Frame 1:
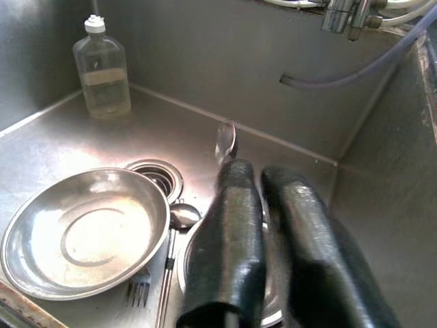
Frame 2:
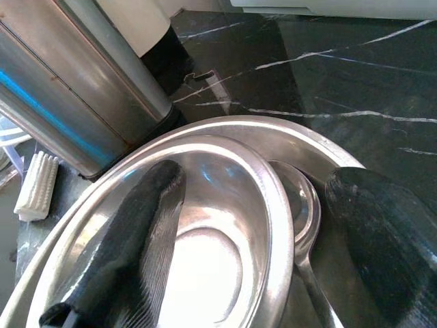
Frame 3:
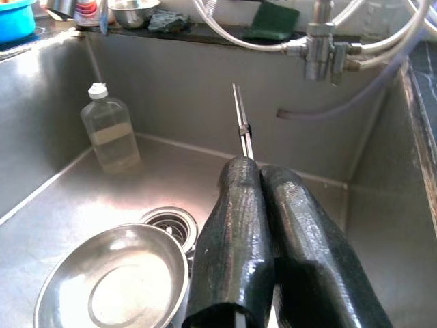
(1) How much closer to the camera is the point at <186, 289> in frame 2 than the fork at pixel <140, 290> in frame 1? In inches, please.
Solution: 7.1 inches
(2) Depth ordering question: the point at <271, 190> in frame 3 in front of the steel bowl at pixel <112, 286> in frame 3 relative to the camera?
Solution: yes
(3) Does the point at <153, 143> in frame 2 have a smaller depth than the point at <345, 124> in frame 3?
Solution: yes
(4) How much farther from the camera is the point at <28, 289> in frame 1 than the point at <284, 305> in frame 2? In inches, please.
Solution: 8.1 inches
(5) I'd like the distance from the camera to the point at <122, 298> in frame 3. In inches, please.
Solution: 14.3 inches
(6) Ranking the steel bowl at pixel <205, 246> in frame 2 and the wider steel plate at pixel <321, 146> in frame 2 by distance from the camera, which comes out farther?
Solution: the steel bowl
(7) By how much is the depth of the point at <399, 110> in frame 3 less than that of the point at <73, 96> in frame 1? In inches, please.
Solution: 10.3 inches
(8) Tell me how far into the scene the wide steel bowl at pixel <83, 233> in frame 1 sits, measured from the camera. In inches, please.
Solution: 14.1 inches
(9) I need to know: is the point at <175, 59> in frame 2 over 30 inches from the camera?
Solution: no
